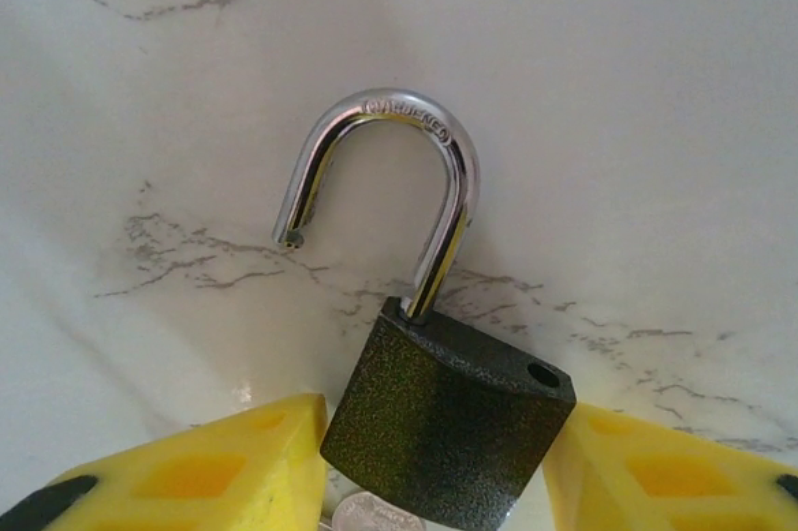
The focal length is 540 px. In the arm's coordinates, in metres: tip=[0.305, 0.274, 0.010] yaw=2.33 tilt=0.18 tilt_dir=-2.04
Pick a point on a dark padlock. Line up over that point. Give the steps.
Dark padlock: at (447, 423)
Where the gripper would land: (437, 423)
Error right in the image ≈ 0.002 m
Error up in the image ≈ 0.008 m
Image right, in the arm's axes = (cos(yaw), sin(yaw)) = (cos(2.33), sin(2.33)) = (-0.688, 0.725)
Image up, in the arm's axes = (-sin(yaw), cos(yaw)) = (-0.725, -0.688)
Move = error right * image right + error up * image up = 0.002 * (-0.688, 0.725) + 0.008 * (-0.725, -0.688) = (-0.007, -0.004) m
Goal = tip + move = (0.305, 0.274) + (-0.007, -0.004) = (0.298, 0.270) m
Distance to move = sqrt((-0.007)^2 + (-0.004)^2) = 0.008 m
Lined up to begin with (within 0.02 m)? 0.008 < 0.02, so yes
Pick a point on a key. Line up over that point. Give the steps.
Key: at (365, 518)
Where the gripper would land: (437, 423)
Error right in the image ≈ -0.014 m
Error up in the image ≈ -0.022 m
Image right, in the arm's axes = (cos(yaw), sin(yaw)) = (cos(2.33), sin(2.33)) = (-0.688, 0.725)
Image up, in the arm's axes = (-sin(yaw), cos(yaw)) = (-0.725, -0.688)
Move = error right * image right + error up * image up = -0.014 * (-0.688, 0.725) + (-0.022) * (-0.725, -0.688) = (0.026, 0.005) m
Goal = tip + move = (0.305, 0.274) + (0.026, 0.005) = (0.331, 0.279) m
Distance to move = sqrt(0.026^2 + 0.005^2) = 0.026 m
Lined up to begin with (within 0.02 m)? 0.026 >= 0.02, so no
